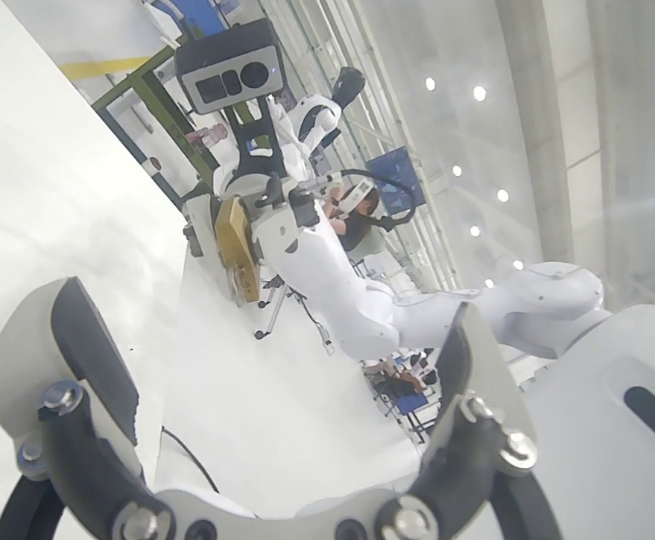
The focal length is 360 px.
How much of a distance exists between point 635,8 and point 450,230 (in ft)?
9.99

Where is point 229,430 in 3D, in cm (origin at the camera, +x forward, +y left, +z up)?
(155.6, 44.3, -73.6)

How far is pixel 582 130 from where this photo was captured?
165.84 inches

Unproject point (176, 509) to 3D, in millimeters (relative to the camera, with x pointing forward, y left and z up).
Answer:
(57, 26, -42)

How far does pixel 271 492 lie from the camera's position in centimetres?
161.2

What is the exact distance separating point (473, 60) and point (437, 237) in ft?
7.30

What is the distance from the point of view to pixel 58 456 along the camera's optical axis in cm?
5.9

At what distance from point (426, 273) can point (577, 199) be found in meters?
2.01

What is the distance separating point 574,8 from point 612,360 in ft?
14.72

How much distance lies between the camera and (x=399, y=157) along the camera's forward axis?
502.2 cm

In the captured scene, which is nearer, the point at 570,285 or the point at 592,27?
the point at 570,285

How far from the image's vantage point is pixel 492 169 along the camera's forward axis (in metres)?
5.05

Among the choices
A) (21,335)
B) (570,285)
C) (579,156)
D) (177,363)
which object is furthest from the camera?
(579,156)

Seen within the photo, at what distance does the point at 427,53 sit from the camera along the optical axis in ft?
14.93

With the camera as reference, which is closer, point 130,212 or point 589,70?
point 130,212

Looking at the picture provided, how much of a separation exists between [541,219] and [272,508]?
5116 millimetres

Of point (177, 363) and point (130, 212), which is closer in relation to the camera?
point (130, 212)

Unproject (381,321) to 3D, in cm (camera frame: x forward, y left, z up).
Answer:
(55.7, -8.2, -7.9)

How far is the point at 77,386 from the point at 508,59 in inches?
208.39

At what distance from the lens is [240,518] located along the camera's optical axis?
5.7 cm

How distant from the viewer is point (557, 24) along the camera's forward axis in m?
3.57

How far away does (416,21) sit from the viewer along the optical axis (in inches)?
172.64

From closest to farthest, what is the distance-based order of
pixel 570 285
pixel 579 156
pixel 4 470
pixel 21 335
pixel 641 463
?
pixel 21 335 → pixel 4 470 → pixel 641 463 → pixel 570 285 → pixel 579 156
